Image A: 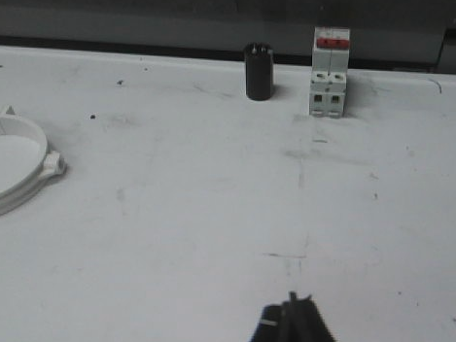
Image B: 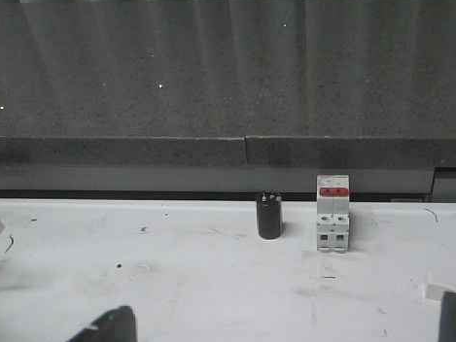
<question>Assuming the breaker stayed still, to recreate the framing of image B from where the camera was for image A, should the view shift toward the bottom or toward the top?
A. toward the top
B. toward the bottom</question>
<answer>A</answer>
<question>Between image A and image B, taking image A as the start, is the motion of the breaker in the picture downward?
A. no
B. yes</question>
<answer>B</answer>
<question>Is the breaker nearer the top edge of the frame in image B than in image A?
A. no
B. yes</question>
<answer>A</answer>
